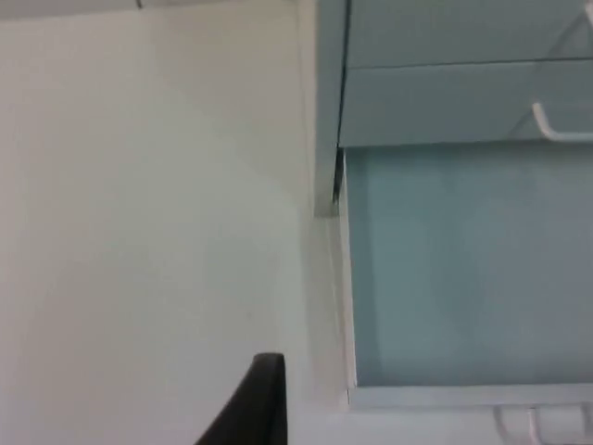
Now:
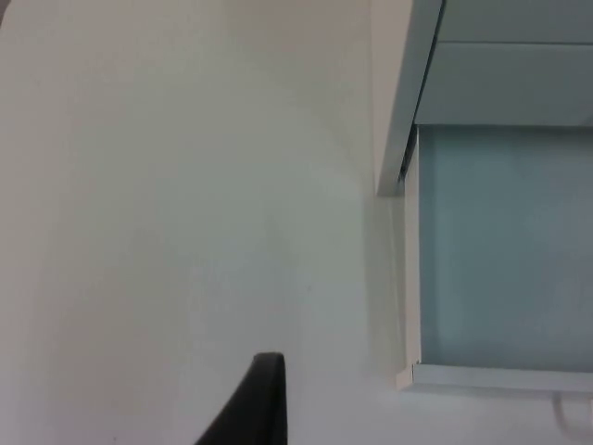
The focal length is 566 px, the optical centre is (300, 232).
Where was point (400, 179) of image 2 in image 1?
[335, 199]
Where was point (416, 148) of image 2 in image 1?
[344, 171]
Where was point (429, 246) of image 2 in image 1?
[366, 264]
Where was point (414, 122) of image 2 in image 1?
[339, 145]
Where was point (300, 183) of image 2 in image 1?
[236, 209]
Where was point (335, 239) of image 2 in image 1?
[274, 264]
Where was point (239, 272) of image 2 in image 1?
[177, 304]
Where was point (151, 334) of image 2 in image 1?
[87, 375]
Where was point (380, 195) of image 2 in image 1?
[317, 215]
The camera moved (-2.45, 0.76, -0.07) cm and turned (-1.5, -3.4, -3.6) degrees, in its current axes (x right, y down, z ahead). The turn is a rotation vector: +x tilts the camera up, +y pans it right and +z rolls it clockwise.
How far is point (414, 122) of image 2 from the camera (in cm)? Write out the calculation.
In image 1: (339, 145)
Lens distortion: small
Without the rotation = (339, 145) rotated by (1.5, 3.4, 3.6) degrees = (379, 133)
Shift in x = 379 - 414 = -35 px
Pixels from centre = 379 - 300 = 79 px
Depth = (focal length * move right - pixels from centre * move ahead) / shift = (566 * (-2.45) - 79 * (-0.07)) / (-35) = (-1386.7 - (-5.53)) / (-35) = -1381.17 / (-35) = 39.5 cm
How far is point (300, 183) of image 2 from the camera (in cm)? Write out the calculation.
In image 1: (236, 209)
Lens distortion: small
Without the rotation = (236, 209) rotated by (1.5, 3.4, 3.6) degrees = (272, 191)
Shift in x = 272 - 300 = -28 px
Pixels from centre = 272 - 300 = -28 px
Depth = (focal length * move right - pixels from centre * move ahead) / shift = (566 * (-2.45) - (-28) * (-0.07)) / (-28) = (-1386.7 - 1.96) / (-28) = -1388.66 / (-28) = 49.6 cm
